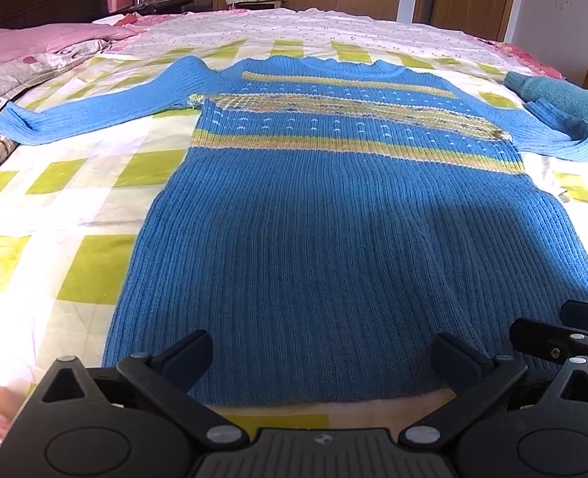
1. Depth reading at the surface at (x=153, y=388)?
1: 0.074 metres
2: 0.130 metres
1
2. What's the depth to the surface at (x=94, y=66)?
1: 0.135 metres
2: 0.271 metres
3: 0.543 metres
3
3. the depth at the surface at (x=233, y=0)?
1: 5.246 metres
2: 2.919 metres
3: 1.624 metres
3
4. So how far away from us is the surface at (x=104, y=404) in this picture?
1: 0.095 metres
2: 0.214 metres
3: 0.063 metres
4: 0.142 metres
3
